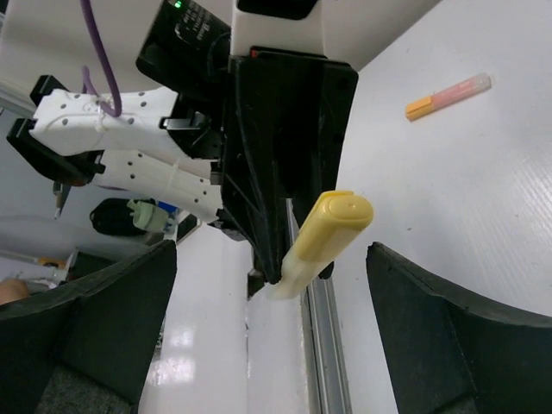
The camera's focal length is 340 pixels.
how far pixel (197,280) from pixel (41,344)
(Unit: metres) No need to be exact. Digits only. 0.83
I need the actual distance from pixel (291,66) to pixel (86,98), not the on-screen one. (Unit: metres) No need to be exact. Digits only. 0.29
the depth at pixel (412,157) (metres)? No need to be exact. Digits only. 0.50
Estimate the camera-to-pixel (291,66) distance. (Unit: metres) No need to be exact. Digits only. 0.20
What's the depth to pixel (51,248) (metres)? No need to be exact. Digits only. 2.60
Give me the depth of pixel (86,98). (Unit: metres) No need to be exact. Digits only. 0.37
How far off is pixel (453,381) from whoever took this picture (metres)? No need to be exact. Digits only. 0.07
